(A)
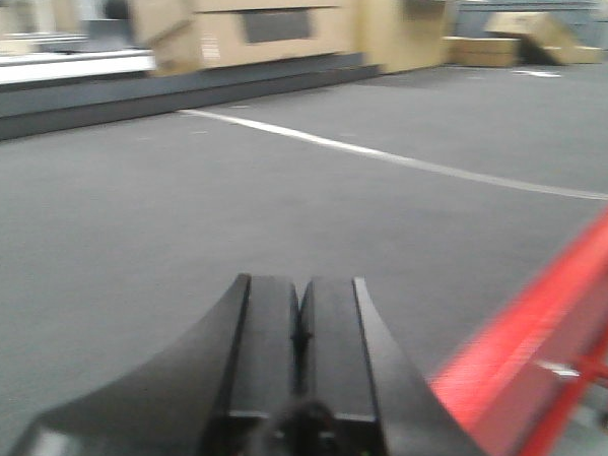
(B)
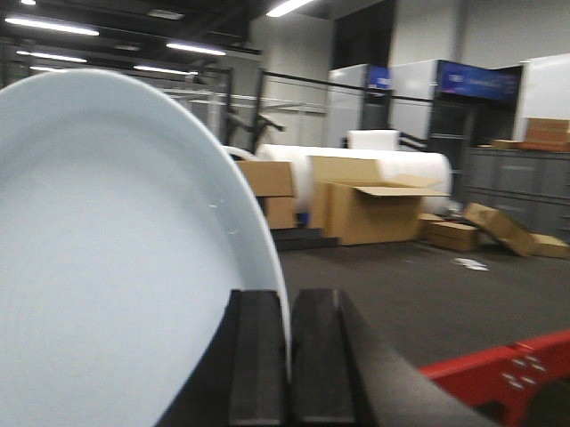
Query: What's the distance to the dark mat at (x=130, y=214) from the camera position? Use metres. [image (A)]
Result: around 0.544 metres
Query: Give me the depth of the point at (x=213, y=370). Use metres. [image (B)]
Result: around 0.082 metres
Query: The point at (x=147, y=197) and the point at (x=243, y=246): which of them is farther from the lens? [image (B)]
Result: the point at (x=147, y=197)
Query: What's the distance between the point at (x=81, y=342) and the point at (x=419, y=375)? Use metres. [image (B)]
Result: around 0.139 metres
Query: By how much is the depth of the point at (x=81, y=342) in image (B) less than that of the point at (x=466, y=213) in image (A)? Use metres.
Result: 0.379 metres
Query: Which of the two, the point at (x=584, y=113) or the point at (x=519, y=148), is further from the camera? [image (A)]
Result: the point at (x=584, y=113)
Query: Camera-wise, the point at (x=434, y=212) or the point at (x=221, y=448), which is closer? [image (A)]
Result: the point at (x=221, y=448)
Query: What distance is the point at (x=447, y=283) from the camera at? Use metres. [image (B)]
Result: around 1.381 metres
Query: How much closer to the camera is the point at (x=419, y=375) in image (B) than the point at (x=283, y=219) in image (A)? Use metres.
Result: 0.465 metres
